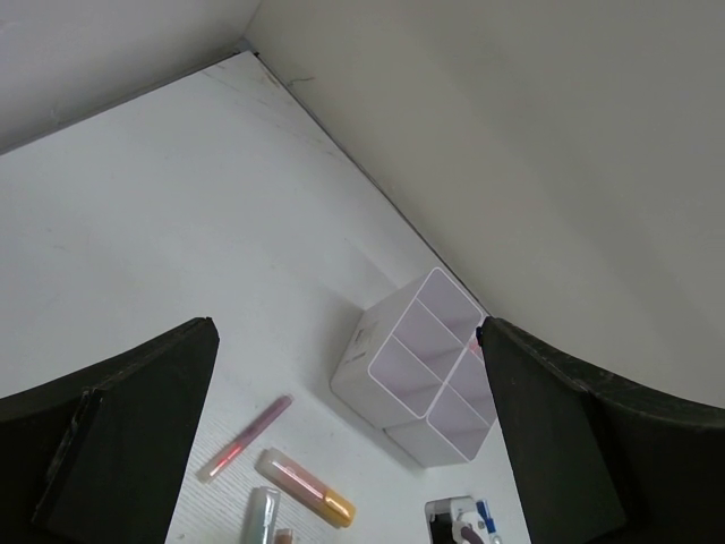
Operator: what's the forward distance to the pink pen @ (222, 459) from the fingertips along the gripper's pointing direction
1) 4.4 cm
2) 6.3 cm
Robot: 1
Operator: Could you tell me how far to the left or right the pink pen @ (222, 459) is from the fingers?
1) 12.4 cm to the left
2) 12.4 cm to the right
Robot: 1
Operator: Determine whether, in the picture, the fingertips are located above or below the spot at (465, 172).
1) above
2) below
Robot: 2
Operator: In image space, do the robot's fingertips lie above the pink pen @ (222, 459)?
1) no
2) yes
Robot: 2
